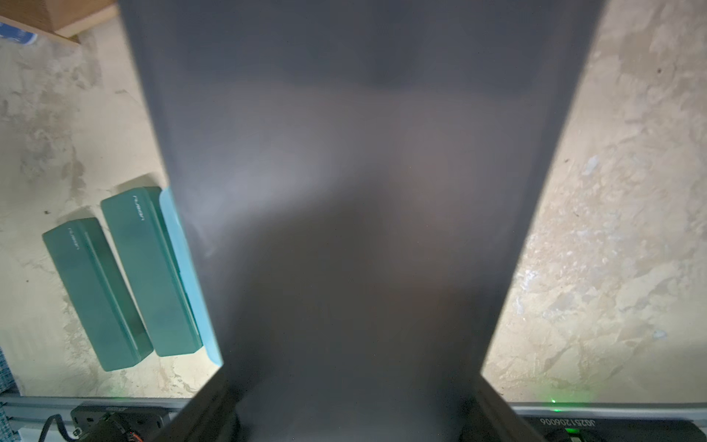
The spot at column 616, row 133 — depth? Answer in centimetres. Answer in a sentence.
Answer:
The spot at column 616, row 133 sits 19.6 cm from the camera.
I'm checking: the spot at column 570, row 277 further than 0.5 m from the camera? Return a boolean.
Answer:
false
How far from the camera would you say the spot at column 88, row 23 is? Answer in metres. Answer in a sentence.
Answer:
In camera coordinates, the spot at column 88, row 23 has a depth of 0.281 m.
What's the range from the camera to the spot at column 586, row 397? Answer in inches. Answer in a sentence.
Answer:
The camera sees the spot at column 586, row 397 at a depth of 9.3 in.
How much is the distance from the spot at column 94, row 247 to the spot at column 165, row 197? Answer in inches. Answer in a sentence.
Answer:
distance from the spot at column 94, row 247 to the spot at column 165, row 197 is roughly 5.5 in
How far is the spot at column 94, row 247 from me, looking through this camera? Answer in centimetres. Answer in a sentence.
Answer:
From the viewpoint of this photo, the spot at column 94, row 247 is 32.5 cm away.
